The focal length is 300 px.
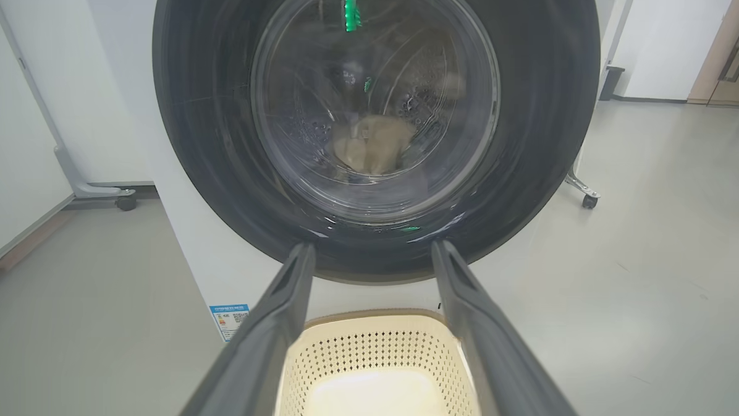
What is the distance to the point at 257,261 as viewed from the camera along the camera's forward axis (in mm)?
483

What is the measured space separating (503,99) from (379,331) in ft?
1.305

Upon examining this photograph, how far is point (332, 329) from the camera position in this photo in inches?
19.31

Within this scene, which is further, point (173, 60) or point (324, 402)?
point (324, 402)

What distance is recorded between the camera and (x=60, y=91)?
721mm

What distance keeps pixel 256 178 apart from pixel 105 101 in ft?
2.196

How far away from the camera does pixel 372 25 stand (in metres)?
0.358

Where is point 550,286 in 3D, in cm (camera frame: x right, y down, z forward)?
(51.1, 22.1, 83.2)

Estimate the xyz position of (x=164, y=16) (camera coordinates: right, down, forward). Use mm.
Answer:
(-198, -185, 285)

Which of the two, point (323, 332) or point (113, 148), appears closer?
point (323, 332)

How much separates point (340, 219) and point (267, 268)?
159 mm

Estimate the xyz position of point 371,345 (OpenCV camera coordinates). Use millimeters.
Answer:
(3, 240, 517)

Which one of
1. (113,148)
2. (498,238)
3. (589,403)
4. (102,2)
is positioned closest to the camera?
(102,2)

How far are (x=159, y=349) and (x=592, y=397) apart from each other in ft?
2.670

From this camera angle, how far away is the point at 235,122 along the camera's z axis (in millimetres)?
367

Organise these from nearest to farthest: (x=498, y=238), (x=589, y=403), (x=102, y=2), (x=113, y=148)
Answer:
(x=102, y=2) → (x=498, y=238) → (x=589, y=403) → (x=113, y=148)

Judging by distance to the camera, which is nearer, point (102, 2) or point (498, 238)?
point (102, 2)

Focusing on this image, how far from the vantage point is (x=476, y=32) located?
344mm

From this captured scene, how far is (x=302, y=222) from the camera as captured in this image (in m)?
0.427

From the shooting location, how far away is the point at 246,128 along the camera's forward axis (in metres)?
0.377

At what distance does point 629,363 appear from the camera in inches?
25.78

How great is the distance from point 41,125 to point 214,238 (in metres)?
0.728

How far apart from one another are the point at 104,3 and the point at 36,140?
2.442ft
